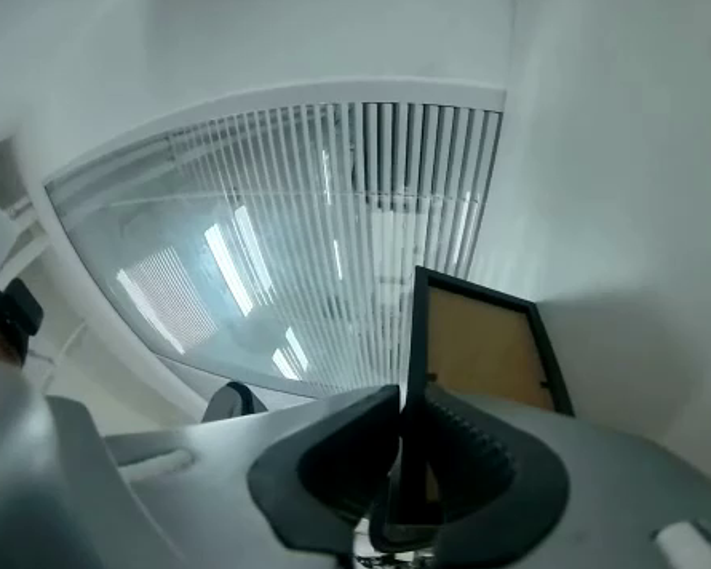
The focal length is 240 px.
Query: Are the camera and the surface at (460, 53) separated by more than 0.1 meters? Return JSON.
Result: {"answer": true}
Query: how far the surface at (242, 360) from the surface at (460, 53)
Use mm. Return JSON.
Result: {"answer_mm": 1204}
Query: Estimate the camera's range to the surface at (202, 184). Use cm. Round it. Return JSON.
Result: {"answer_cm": 49}
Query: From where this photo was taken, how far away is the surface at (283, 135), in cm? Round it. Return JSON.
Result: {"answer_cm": 38}
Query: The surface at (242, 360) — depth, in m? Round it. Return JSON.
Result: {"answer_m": 1.03}
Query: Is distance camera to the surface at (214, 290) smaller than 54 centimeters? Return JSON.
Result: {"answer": false}
